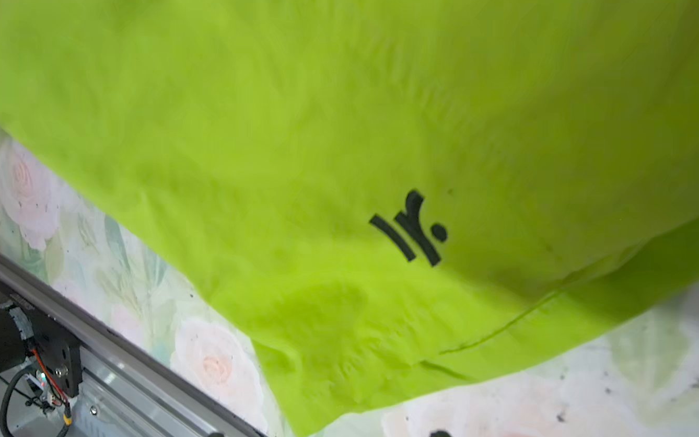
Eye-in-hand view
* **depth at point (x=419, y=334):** 16.0 centimetres
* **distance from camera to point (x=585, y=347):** 14.3 centimetres
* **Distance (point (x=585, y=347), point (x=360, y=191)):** 10.7 centimetres
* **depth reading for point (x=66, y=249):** 30.9 centimetres
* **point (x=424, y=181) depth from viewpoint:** 13.4 centimetres
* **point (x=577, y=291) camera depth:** 13.3 centimetres
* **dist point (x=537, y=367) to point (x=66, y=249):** 37.9 centimetres
